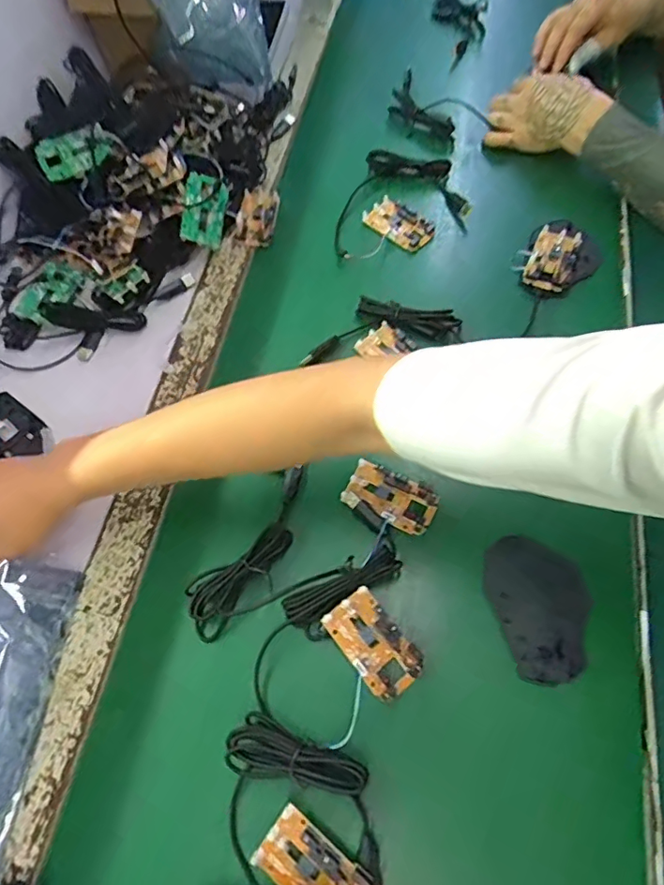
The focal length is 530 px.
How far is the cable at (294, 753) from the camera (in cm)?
37.0
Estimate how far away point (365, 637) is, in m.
0.392
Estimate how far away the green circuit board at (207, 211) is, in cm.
57.8
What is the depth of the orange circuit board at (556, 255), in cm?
54.3
